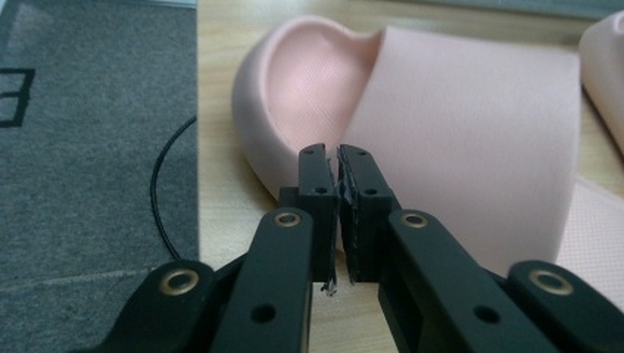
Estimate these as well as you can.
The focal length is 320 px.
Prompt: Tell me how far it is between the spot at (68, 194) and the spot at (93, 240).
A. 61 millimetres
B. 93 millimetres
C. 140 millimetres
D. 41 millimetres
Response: C

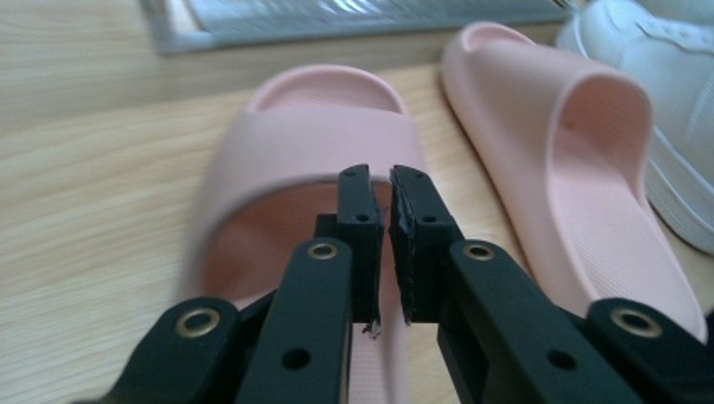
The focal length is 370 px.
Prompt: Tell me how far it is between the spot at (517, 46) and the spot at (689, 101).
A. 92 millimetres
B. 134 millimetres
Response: B

